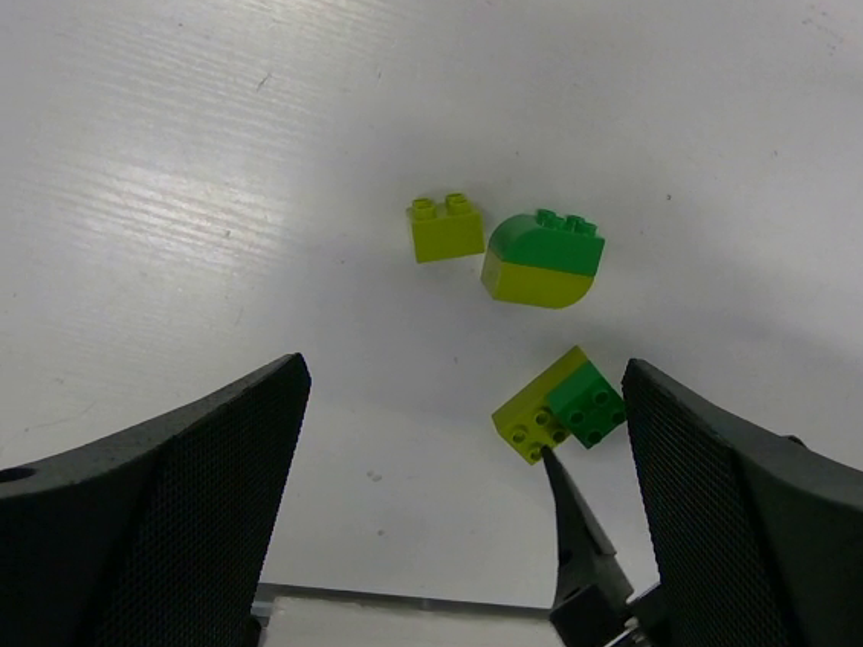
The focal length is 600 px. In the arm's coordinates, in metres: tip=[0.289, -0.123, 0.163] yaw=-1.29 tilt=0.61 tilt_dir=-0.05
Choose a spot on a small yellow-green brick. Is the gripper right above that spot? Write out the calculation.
Small yellow-green brick: at (445, 228)
Spot straight below the gripper: (414, 250)
Offset right in the picture ≈ 0.014 m
Offset up in the picture ≈ 0.009 m
Picture right, in the arm's axes = (cos(yaw), sin(yaw)) = (cos(-1.29), sin(-1.29)) = (0.277, -0.961)
Picture up, in the arm's axes = (-sin(yaw), cos(yaw)) = (0.961, 0.277)
Move = offset right × picture right + offset up × picture up = 0.014 × (0.277, -0.961) + 0.009 × (0.961, 0.277) = (0.013, -0.011) m
Target = tip + move = (0.289, -0.123) + (0.013, -0.011) = (0.302, -0.134) m
Length of the move = √(0.013² + (-0.011)²) = 0.017 m
Lined up (within 0.02 m)? 0.017 < 0.02, so yes
